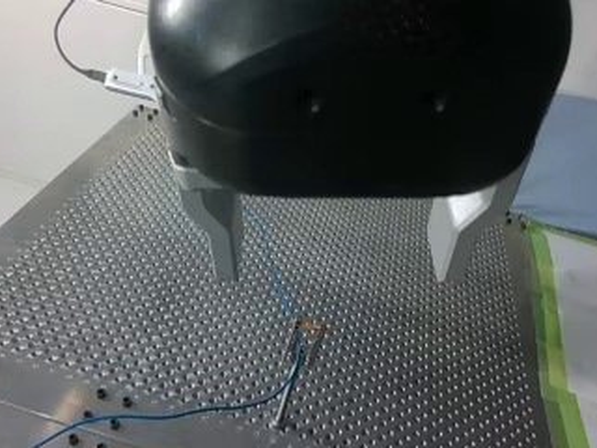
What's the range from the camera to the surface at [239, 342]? Close to 28.5 in.
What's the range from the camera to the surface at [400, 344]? Close to 30.8 in.
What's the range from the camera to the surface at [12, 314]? Close to 27.0 in.
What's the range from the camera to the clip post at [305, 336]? Close to 29.8 in.
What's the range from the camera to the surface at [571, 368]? Close to 32.3 in.
